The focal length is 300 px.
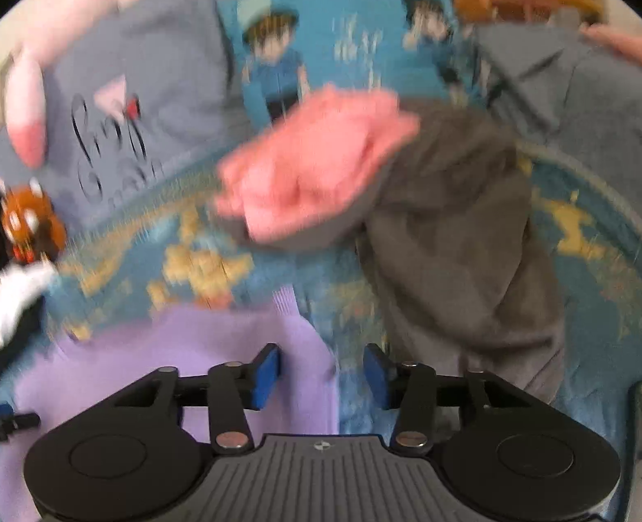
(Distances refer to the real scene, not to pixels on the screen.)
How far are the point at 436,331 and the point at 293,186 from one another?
0.543ft

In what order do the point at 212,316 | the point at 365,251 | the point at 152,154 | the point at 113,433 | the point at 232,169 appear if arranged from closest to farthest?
1. the point at 113,433
2. the point at 212,316
3. the point at 365,251
4. the point at 232,169
5. the point at 152,154

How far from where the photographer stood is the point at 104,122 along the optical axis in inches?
19.76

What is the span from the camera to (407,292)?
18.3 centimetres

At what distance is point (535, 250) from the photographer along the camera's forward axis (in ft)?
0.599

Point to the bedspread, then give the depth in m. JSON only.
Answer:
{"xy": [355, 314], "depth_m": 0.204}

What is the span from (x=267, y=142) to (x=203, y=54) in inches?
15.24

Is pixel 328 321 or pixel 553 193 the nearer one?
pixel 328 321

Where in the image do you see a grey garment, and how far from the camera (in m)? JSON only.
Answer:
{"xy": [457, 248], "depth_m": 0.195}

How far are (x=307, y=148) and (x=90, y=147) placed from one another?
63.2cm

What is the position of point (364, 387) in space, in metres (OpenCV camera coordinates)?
(0.025, 0.074, 0.166)

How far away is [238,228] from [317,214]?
76mm

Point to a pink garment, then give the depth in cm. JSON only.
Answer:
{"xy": [314, 170], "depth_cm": 24.5}

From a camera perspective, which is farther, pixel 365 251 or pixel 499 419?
pixel 365 251

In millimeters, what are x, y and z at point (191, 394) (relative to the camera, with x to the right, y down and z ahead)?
(-39, 39, 78)

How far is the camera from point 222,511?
34 mm

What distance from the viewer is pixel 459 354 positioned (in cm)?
14.6

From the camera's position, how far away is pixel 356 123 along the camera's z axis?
0.252 metres

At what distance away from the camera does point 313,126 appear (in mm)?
253

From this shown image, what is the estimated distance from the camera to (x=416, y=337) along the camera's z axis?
16.1cm
